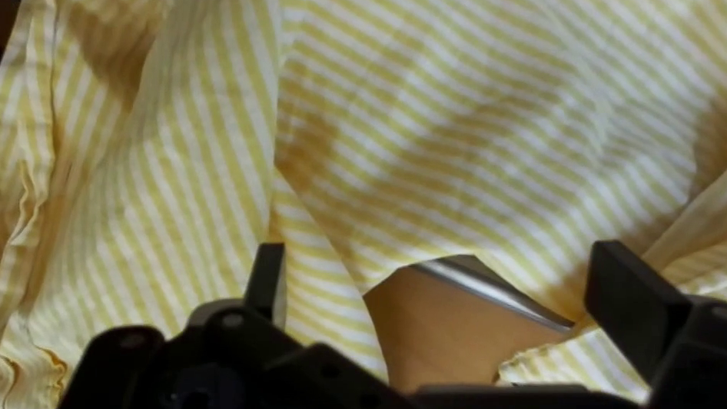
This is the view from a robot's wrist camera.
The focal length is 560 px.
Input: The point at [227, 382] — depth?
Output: 0.113m
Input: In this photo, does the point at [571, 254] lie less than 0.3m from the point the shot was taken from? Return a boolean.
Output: true
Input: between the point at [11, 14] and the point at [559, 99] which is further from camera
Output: the point at [11, 14]
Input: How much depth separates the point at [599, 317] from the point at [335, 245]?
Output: 0.062m
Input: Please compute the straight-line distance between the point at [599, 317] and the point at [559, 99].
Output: 0.106m
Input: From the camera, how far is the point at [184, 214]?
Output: 0.183m
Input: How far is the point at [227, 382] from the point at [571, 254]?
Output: 0.165m
